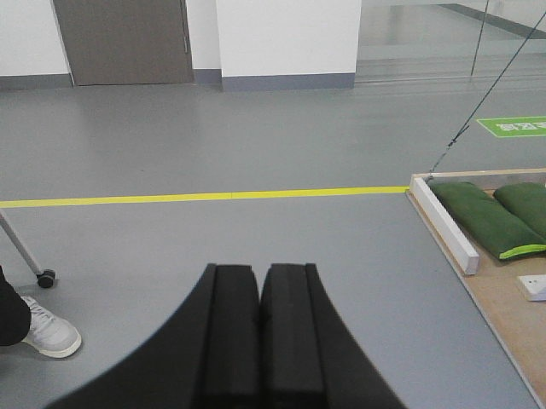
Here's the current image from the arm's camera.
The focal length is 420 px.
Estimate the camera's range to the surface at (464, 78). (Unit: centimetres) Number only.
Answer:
308.3
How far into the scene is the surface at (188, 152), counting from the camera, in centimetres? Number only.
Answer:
222.0
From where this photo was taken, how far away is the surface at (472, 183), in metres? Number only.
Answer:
1.738
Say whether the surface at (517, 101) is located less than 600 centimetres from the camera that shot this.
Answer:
yes
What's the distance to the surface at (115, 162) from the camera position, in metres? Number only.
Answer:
2.151
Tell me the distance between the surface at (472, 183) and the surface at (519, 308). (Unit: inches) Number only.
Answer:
25.1
